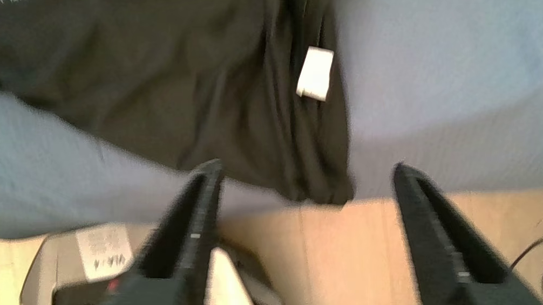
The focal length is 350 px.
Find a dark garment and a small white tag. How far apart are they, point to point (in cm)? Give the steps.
Dark garment: at (159, 61), depth ≈ 26.6 cm
Small white tag: at (314, 75), depth ≈ 26.6 cm
Offset in the image plane ≈ 12.1 cm
Depth offset = 26.6 - 26.6 = 0.0 cm
Straight-line distance = sqrt(offset in the image plane^2 + depth offset^2) = sqrt(12.1^2 + 0.0^2) = 12.1 cm
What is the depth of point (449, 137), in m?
0.264
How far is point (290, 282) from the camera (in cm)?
91.6
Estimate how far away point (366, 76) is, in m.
0.267
